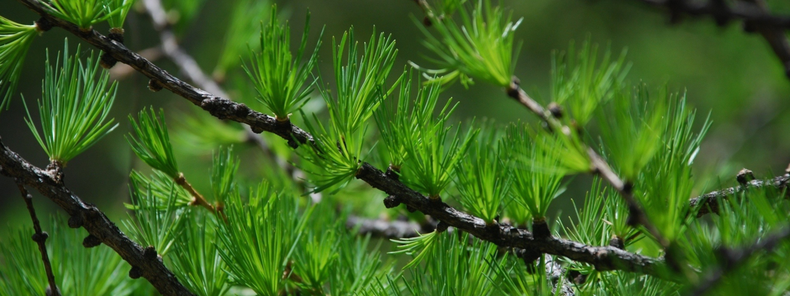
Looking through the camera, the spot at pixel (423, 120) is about 24.9 centimetres away.
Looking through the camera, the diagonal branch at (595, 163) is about 21.2 centimetres away.
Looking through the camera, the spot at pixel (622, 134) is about 20.6 centimetres away.
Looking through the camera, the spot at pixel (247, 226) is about 25.7 centimetres away.
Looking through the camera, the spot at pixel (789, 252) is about 19.6 centimetres away.
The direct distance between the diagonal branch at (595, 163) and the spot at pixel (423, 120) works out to 6.6 centimetres.
